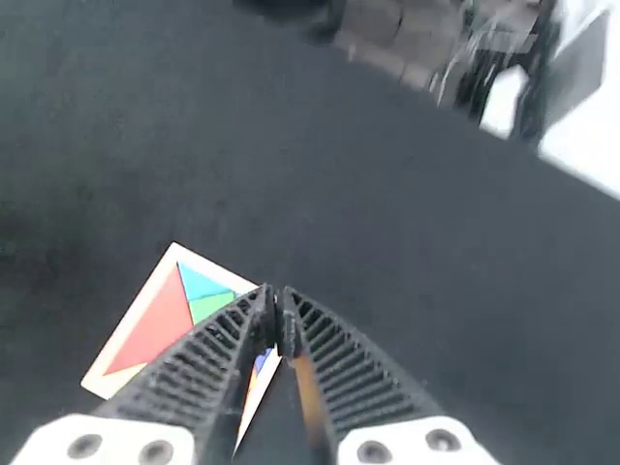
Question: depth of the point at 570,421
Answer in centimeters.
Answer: Approximately 37.3 cm.

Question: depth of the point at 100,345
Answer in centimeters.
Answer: Approximately 32.6 cm.

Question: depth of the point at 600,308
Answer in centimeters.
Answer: Approximately 41.6 cm.

